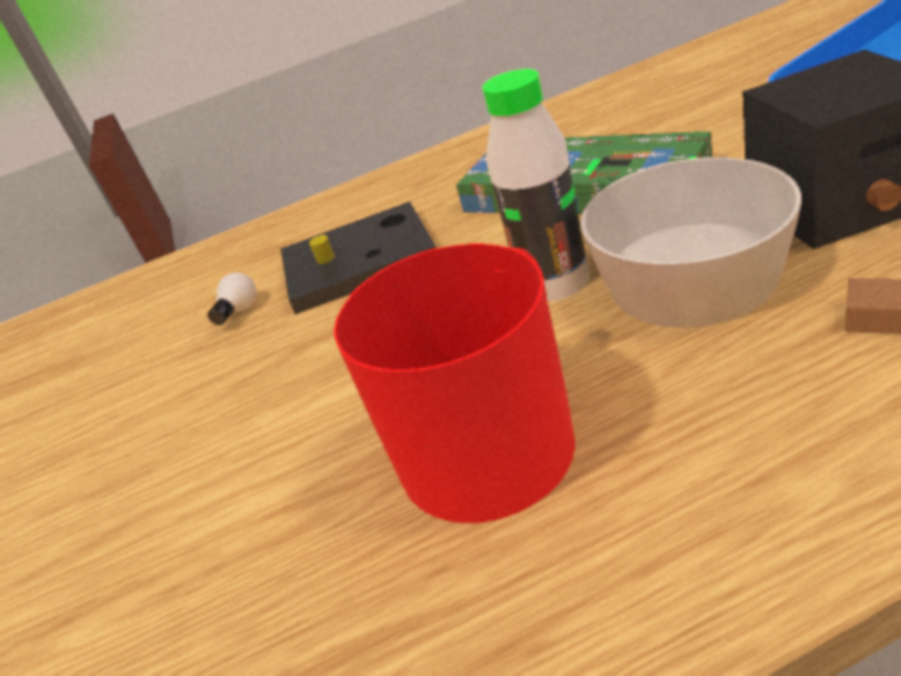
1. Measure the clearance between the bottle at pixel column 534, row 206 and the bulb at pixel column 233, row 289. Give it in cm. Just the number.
18.9
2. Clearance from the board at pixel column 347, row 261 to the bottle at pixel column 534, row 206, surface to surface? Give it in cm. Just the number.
6.9
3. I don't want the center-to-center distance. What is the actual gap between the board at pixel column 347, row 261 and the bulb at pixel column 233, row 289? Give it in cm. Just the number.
2.1
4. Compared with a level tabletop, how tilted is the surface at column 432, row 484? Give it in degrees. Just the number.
88
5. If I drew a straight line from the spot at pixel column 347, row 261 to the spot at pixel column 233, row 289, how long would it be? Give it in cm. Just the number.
8.1
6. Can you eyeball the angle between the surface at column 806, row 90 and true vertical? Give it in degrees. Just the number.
90
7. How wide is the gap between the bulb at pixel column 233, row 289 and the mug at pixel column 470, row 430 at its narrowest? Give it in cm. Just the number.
19.1
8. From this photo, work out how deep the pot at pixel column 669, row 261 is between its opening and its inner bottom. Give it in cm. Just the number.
3.8
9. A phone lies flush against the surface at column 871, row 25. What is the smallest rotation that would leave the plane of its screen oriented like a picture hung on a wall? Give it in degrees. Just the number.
1
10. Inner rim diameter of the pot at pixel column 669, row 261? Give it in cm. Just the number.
10.7
